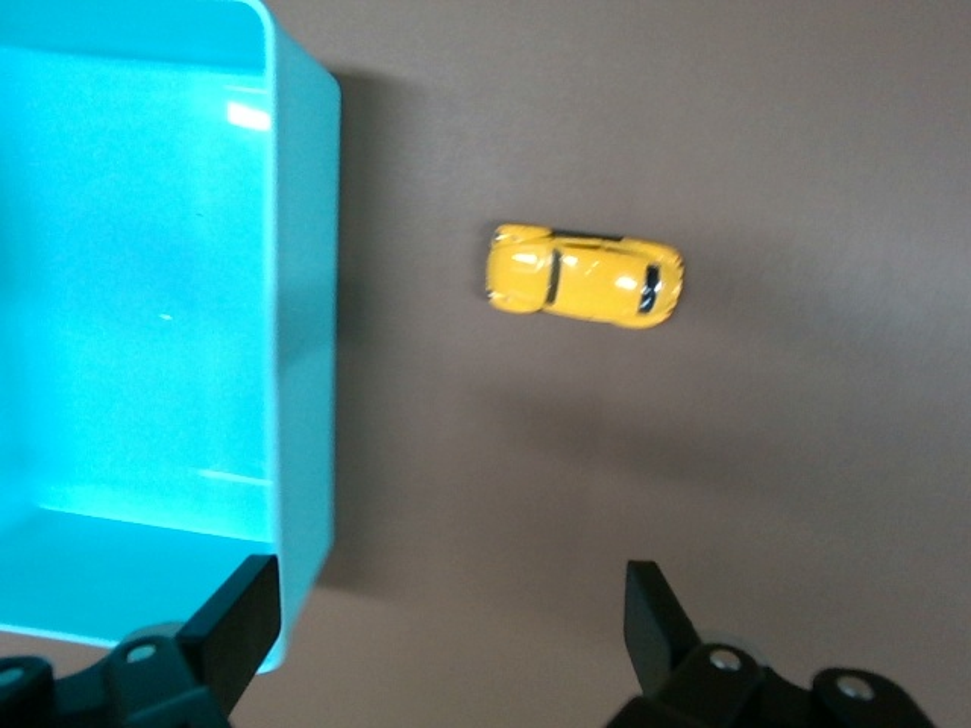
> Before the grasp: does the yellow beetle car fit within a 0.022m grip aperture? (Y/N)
N
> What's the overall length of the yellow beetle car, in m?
Approx. 0.104m
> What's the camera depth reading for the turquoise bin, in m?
Approx. 0.336m
